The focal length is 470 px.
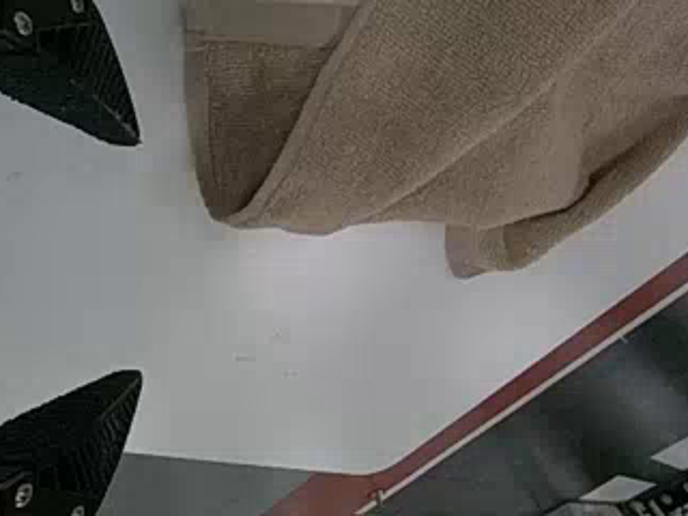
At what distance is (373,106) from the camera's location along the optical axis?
0.715 feet

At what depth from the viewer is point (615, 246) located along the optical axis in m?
0.41

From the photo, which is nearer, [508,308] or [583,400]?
[508,308]

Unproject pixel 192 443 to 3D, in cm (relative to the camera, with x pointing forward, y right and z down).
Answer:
(39.9, -13.2, 16.2)

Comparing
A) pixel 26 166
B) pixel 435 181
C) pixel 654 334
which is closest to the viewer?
pixel 26 166

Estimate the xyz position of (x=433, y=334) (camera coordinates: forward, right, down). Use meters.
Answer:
(0.411, 0.077, 0.066)

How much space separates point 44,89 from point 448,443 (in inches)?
126.25

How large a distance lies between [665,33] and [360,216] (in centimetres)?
20.1

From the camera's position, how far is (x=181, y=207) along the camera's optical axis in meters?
0.24

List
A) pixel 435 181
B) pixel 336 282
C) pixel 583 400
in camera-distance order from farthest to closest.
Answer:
pixel 583 400 → pixel 336 282 → pixel 435 181

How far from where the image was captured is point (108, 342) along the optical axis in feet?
0.94

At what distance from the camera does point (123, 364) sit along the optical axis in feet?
1.00

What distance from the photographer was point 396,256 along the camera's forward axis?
32.6cm

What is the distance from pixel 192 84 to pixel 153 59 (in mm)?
18

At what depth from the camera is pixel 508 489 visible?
424.8 cm

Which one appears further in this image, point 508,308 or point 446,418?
point 446,418

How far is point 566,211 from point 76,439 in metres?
0.29

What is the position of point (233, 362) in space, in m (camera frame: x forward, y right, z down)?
(0.343, -0.082, 0.077)

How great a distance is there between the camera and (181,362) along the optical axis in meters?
0.32

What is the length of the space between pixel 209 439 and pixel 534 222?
319mm

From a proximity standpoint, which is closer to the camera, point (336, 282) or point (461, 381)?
point (336, 282)

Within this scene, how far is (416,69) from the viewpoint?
0.21 m

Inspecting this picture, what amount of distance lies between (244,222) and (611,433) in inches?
190.16
